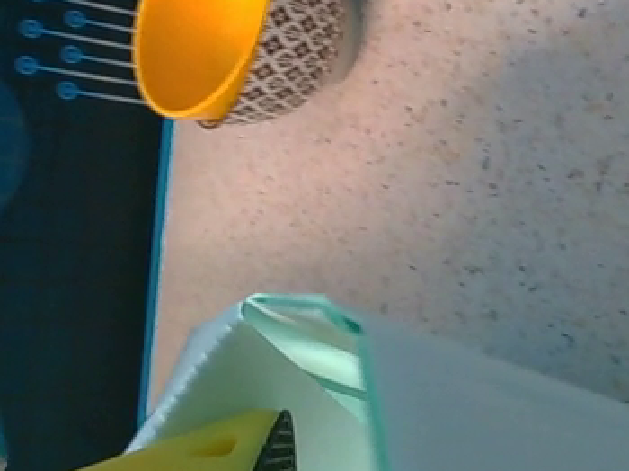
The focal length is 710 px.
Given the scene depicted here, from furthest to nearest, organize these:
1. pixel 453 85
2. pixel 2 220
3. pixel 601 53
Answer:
pixel 2 220
pixel 453 85
pixel 601 53

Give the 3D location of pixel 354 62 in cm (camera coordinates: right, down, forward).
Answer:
(2.1, -8.8, 35.0)

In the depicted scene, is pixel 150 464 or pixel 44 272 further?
pixel 44 272

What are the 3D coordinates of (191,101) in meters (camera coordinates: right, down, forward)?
(-0.062, -0.068, 0.358)

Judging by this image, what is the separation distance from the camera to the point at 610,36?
20.3cm

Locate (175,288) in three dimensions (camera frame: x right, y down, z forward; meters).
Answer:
(-0.117, 0.044, 0.612)

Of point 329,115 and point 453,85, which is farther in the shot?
point 329,115

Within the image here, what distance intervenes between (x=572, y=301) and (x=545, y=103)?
0.216ft

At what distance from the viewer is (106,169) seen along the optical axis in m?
0.716

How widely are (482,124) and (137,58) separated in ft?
0.656

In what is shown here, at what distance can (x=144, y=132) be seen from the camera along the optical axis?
2.405 feet

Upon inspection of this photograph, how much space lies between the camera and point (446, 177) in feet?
0.897

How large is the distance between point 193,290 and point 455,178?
335 millimetres

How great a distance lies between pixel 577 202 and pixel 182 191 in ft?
1.499

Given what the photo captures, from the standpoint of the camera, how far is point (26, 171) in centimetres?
68.5

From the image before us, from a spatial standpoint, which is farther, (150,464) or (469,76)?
(469,76)

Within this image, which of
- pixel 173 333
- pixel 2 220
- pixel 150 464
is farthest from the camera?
pixel 2 220

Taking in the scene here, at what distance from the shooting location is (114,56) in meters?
0.721

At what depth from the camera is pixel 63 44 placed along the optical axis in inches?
27.60

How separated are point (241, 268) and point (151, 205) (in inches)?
11.64

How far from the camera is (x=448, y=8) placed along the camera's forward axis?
0.918 feet

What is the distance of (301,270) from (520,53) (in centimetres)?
18.8

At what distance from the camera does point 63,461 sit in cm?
69.4
